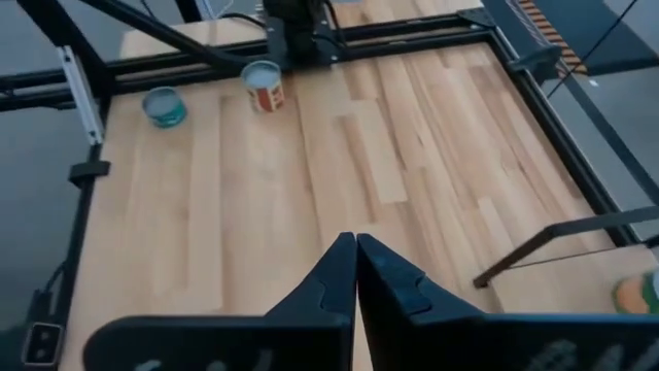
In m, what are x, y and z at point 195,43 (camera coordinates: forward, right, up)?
(0.565, -0.225, 0.246)

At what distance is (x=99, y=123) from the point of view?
0.56 metres

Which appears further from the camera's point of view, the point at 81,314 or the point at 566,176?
the point at 566,176

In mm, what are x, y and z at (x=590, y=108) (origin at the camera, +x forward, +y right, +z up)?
(1684, 1345, 405)

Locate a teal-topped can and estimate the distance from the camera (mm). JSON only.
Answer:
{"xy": [163, 105], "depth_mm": 554}

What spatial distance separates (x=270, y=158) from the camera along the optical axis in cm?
53.4

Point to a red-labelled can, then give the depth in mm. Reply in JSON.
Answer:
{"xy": [266, 87], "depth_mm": 532}

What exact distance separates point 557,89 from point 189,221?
78.24 inches

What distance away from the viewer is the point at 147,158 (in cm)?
54.0

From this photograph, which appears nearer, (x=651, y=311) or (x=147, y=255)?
(x=651, y=311)

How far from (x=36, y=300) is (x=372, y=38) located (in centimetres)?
67.0

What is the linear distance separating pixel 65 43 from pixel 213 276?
17.06 inches

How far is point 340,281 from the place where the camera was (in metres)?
0.07

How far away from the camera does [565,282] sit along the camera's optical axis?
38.6 centimetres

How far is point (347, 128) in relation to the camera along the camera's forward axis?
1.836 feet

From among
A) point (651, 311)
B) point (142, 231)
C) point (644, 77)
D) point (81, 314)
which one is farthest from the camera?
point (644, 77)

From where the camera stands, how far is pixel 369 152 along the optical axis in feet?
1.75

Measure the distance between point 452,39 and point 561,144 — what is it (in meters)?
0.28

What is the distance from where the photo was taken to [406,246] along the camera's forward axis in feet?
1.50
